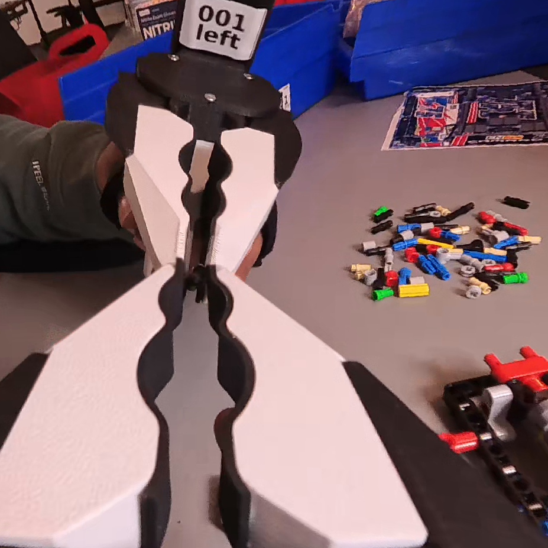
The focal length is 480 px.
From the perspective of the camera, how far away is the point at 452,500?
0.071 meters

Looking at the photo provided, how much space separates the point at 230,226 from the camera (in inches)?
6.74

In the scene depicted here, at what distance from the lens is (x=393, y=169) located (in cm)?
45.4

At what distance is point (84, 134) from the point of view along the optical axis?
0.335 metres

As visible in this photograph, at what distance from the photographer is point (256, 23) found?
0.802 feet

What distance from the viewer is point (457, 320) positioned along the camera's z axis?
0.937ft

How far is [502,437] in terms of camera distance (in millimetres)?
213

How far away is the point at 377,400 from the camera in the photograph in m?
0.088

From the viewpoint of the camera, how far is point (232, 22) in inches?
9.59
